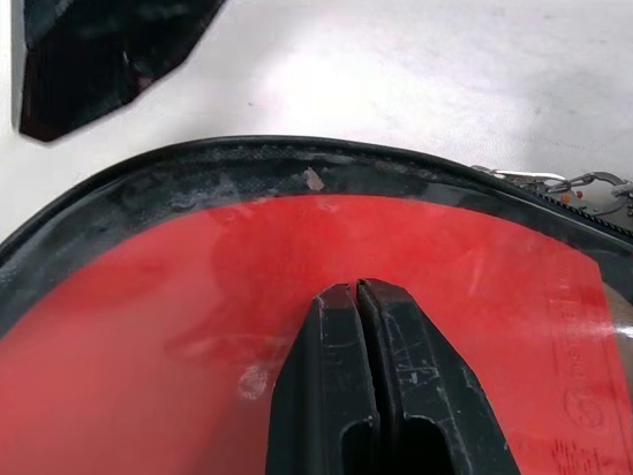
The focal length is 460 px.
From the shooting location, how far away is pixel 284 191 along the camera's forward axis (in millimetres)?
124

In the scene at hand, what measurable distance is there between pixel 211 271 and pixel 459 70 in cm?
12.6

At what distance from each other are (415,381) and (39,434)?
0.078 m

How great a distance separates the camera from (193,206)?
12.0 centimetres

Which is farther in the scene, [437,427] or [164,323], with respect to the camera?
[164,323]

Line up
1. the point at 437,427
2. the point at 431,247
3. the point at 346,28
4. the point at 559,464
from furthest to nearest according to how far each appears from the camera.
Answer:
the point at 346,28, the point at 431,247, the point at 559,464, the point at 437,427

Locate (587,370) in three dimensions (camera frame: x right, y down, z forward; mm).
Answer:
(60, 30, 99)

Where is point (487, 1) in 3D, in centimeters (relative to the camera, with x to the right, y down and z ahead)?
(7.5, -10.4, 19.9)

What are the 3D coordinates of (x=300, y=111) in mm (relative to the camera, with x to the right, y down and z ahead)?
(-6, -46, 167)

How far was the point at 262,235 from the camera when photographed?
0.115 m

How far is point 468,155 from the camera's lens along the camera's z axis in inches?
6.00

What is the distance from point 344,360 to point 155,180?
0.262 feet

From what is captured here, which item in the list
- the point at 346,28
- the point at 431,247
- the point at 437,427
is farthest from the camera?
the point at 346,28

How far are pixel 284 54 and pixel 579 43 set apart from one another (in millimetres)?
117

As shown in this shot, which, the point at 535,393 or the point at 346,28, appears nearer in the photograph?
the point at 535,393

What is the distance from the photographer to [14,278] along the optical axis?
4.16 inches

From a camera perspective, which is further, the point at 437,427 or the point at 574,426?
the point at 574,426

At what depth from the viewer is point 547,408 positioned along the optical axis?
0.094m

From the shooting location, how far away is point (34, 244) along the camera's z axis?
10.9 cm

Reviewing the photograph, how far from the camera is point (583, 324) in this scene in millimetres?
105

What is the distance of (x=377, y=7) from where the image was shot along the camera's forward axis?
199 mm

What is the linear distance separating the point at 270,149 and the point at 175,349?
0.060 metres

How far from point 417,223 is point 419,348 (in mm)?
56
